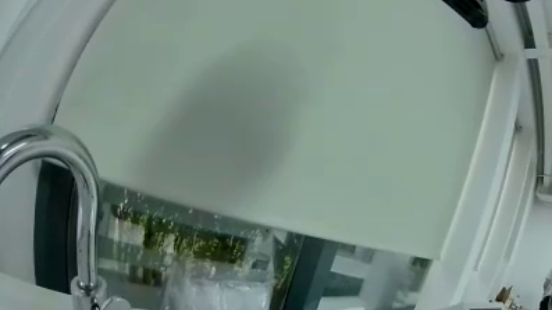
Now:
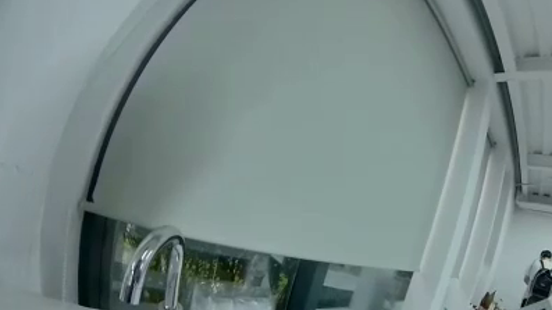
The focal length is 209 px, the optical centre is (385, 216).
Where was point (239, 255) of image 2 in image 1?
[240, 232]
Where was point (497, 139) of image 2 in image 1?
[523, 123]
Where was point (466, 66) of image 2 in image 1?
[496, 38]
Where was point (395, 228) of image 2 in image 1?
[417, 208]
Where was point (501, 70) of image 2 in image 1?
[532, 45]
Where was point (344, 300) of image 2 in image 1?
[353, 289]
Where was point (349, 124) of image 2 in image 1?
[370, 73]
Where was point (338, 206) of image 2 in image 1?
[352, 172]
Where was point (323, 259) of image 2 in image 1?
[331, 237]
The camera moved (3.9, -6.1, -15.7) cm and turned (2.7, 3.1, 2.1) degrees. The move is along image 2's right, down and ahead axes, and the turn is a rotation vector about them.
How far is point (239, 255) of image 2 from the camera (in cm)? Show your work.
Match in image 1: (240, 232)
Lens distortion: too large to triangulate
Estimated depth ≈ 82.5 cm
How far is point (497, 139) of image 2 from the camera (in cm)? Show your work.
Match in image 1: (523, 123)
Lens distortion: too large to triangulate
Estimated depth ≈ 227.7 cm
